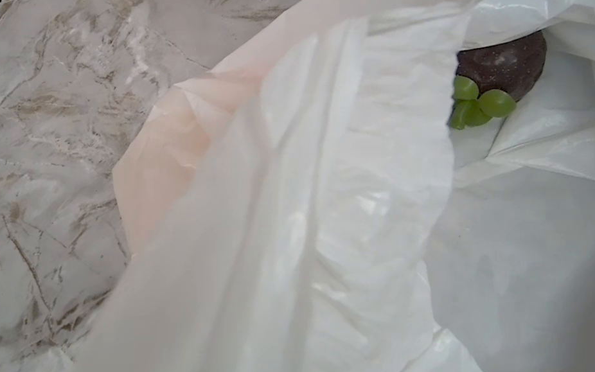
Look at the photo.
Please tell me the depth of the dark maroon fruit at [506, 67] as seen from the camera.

About 11.3 inches

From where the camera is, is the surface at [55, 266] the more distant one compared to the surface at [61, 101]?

No

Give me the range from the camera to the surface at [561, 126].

About 12.6 inches

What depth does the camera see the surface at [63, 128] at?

About 13.1 inches

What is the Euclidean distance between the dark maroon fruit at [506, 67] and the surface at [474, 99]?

About 0.9 inches

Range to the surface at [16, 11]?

About 16.3 inches

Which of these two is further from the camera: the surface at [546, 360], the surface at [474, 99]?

The surface at [474, 99]

